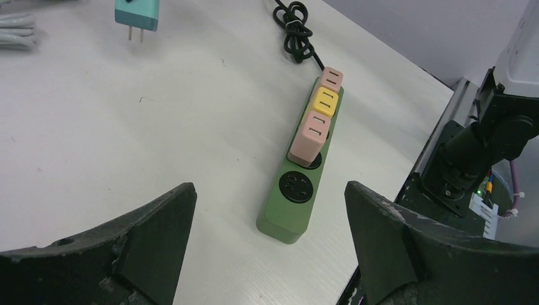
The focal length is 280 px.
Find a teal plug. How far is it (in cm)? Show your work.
Pixel: (135, 12)
Opposite edges: (115, 21), (157, 21)
Size in pixels = 157 - 115 = 42 px
Real size: about 4.8 cm
Distance from the camera = focal length * real size / size in pixels = 280 * 4.8 / 42 = 32.0 cm
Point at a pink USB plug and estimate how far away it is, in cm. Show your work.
Pixel: (311, 136)
Opposite edges: (297, 163), (322, 114)
Size in pixels = sqrt((322 - 297)^2 + (163 - 114)^2) = 55 px
Real size: about 5.7 cm
Distance from the camera = focal length * real size / size in pixels = 280 * 5.7 / 55 = 29.0 cm
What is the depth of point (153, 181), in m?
0.27
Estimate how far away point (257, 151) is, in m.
0.33
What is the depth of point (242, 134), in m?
0.34
